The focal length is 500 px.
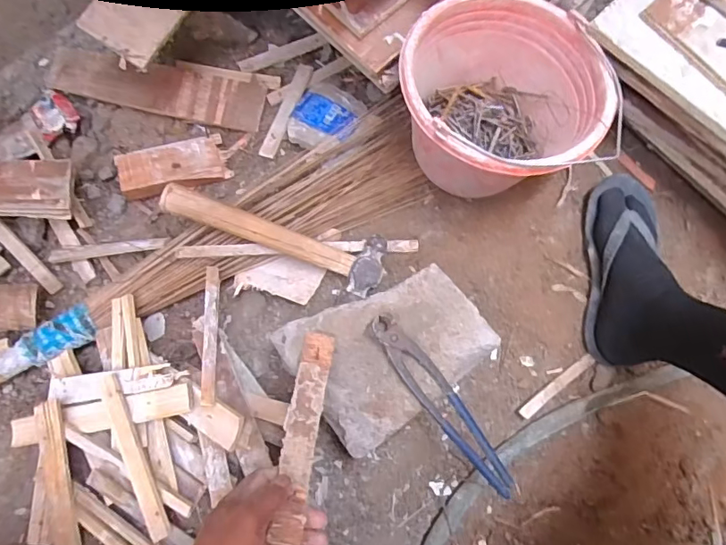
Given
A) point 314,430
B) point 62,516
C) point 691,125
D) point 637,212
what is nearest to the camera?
point 314,430

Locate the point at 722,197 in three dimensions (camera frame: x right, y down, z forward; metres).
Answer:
(0.485, -0.102, 0.690)

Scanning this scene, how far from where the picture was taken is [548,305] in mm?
700

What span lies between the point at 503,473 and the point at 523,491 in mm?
150

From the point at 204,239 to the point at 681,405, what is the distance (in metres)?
0.68

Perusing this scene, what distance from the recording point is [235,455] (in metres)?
0.57

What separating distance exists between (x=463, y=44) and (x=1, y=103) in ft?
2.24

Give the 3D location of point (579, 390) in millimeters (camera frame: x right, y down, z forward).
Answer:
(289, 159, 677)

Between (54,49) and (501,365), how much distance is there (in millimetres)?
808

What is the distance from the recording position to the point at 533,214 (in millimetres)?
726

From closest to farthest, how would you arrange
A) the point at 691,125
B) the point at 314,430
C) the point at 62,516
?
the point at 314,430, the point at 62,516, the point at 691,125

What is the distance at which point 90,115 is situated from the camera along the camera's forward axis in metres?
0.73

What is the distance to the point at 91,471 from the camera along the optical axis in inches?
21.52

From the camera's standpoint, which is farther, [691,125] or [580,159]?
[691,125]

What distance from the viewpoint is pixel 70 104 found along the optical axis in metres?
0.72

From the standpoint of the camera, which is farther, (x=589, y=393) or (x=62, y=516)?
(x=589, y=393)

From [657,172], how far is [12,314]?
917 mm

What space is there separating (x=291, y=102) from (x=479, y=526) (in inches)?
25.53

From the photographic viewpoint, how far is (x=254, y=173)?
2.407ft

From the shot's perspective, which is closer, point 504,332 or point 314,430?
point 314,430

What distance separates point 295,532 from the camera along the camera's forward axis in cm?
43.0

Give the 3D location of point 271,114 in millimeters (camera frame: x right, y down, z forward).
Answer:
(-144, -246, 769)

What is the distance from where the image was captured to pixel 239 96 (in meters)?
0.76
